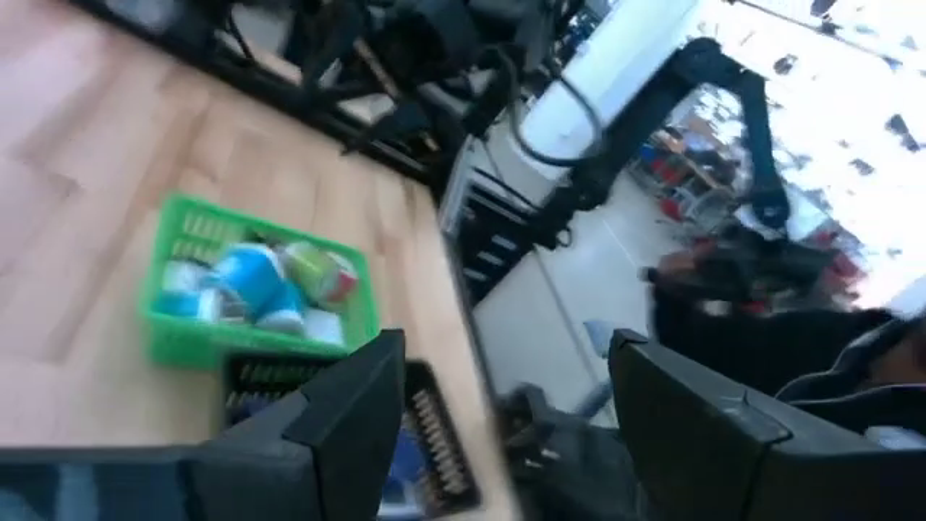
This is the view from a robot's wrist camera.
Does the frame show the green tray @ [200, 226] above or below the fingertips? In the frame, the green tray @ [200, 226] is above the fingertips.
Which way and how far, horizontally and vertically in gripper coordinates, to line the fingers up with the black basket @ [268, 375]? Go 13.1 centimeters left and 10.4 centimeters down.
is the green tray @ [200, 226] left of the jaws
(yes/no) yes
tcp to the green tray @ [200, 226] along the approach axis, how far The green tray @ [200, 226]: 22.8 centimeters.
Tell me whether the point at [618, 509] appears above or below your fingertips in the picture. The point at [618, 509] appears below the fingertips in the picture.
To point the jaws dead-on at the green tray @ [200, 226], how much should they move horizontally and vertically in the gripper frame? You'd move 20.4 centimeters left and 3.3 centimeters down.
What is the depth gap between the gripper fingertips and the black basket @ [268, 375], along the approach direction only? About 14.6 centimeters along the axis.
